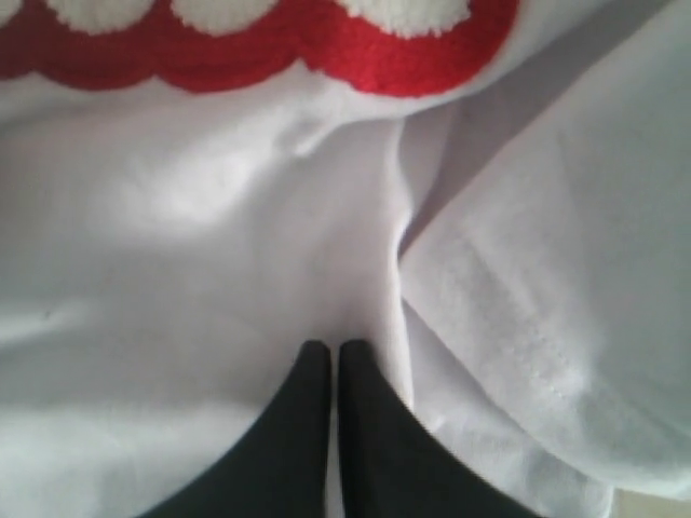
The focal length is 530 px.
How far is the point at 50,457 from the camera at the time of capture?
0.401ft

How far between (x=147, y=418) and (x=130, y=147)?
0.200 ft

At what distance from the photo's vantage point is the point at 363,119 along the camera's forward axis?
0.119 meters

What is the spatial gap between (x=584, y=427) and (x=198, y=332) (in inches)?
3.66

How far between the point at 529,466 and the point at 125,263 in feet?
0.354

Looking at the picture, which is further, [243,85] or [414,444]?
[243,85]

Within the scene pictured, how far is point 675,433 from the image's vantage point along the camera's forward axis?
0.123 meters

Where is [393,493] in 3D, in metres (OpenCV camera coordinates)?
(0.006, 0.031, 0.064)

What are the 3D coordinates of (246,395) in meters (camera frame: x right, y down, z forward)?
(-0.023, 0.037, 0.124)

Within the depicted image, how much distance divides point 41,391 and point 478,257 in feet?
0.343

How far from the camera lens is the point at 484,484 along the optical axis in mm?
67

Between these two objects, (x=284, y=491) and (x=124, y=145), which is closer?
(x=284, y=491)

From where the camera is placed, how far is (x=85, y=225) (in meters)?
0.118

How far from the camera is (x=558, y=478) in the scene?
0.132 metres

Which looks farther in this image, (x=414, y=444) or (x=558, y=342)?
(x=558, y=342)

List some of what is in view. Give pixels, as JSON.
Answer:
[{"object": "lettering", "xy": [324, 59]}]

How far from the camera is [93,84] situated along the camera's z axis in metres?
0.113

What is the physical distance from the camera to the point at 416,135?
0.124 m
